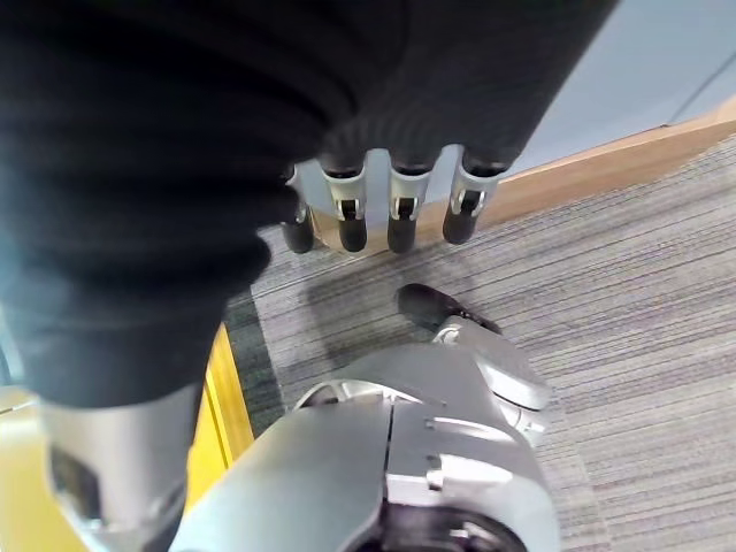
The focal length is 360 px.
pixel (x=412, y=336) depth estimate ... 595 mm
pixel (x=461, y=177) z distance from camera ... 168 mm
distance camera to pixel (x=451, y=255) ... 610 mm
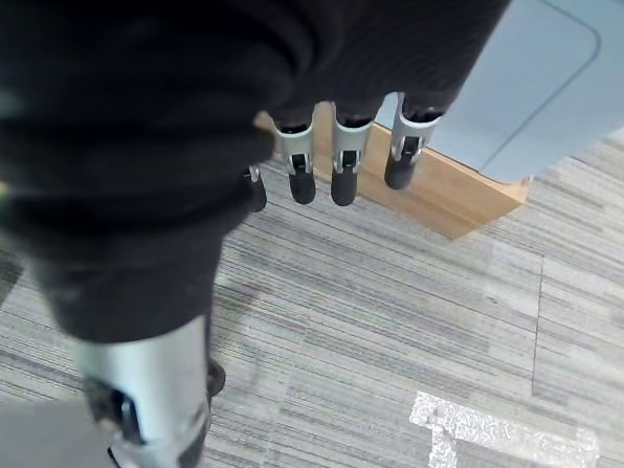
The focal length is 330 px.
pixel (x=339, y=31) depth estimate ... 67 mm
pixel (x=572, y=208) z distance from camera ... 781 mm
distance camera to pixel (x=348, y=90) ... 84 mm
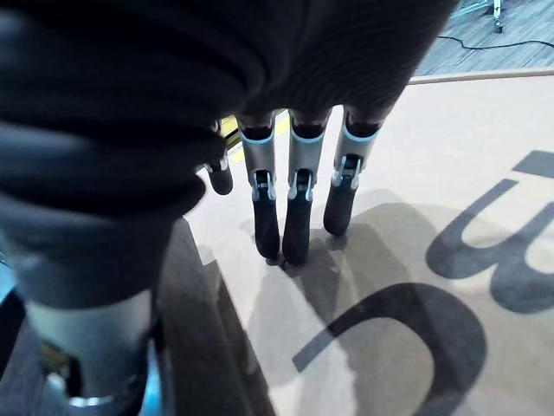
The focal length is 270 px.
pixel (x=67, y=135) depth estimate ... 46 mm
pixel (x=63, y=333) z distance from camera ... 65 mm
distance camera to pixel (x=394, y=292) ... 120 mm
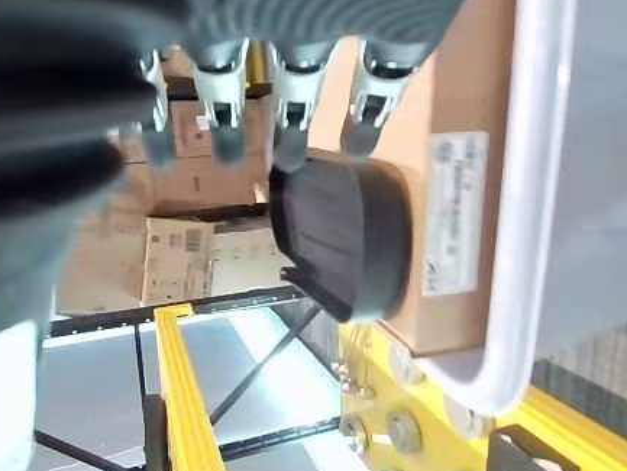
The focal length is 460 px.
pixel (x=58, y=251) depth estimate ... 65 mm
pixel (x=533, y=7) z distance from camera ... 276 mm
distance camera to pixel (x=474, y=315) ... 372 mm
